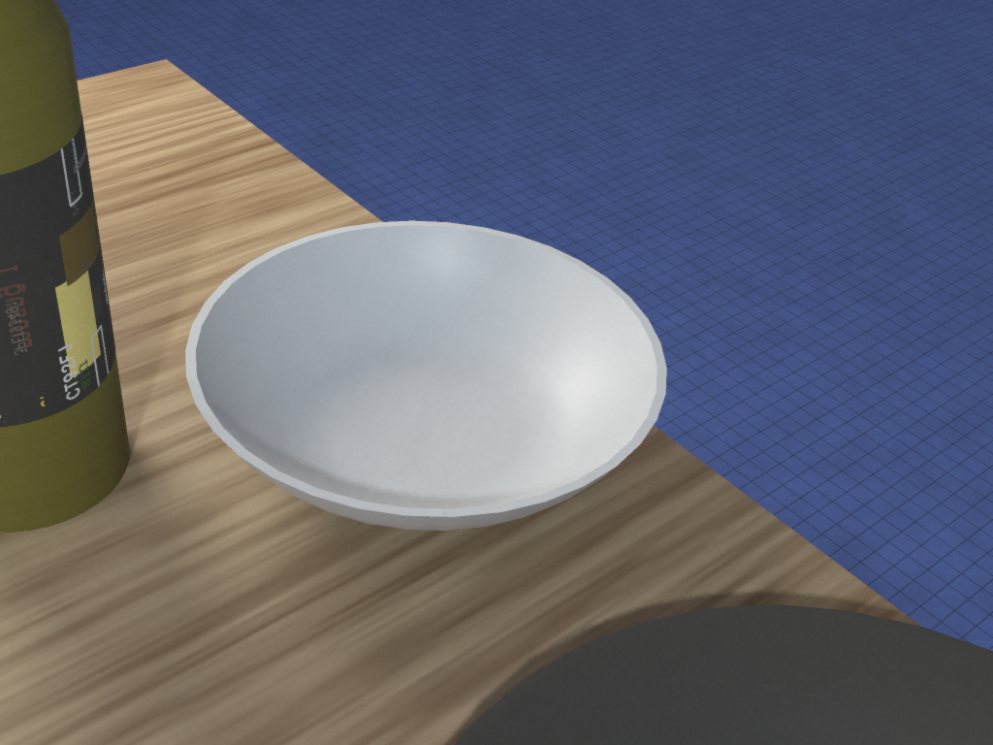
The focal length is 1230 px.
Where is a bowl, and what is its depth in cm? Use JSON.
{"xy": [426, 372], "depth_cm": 42.3}
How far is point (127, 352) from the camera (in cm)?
42.5
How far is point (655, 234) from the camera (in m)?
2.048
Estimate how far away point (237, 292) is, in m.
0.402
